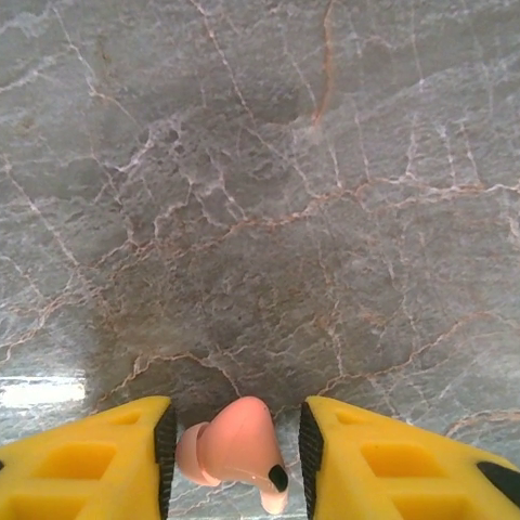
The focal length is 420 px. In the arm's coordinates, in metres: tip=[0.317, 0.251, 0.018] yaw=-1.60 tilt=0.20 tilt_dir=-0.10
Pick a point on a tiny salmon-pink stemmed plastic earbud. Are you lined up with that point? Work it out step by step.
Tiny salmon-pink stemmed plastic earbud: pixel (234, 446)
Where the gripper would land: (238, 415)
Gap right in the image ≈ -0.001 m
Gap up in the image ≈ 0.000 m
Image right, in the arm's axes = (cos(yaw), sin(yaw)) = (cos(-1.60), sin(-1.60)) = (-0.029, -1.000)
Image up, in the arm's axes = (-sin(yaw), cos(yaw)) = (1.000, -0.029)
Move = gap right × image right + gap up × image up = -0.001 × (-0.029, -1.000) + 0.000 × (1.000, -0.029) = (0.000, 0.001) m
New position = tip + move = (0.317, 0.251) + (0.000, 0.001) = (0.317, 0.252) m
Length of the move = √(0.000² + 0.001²) = 0.001 m
Lined up (within 0.02 m)? 0.001 < 0.02, so yes
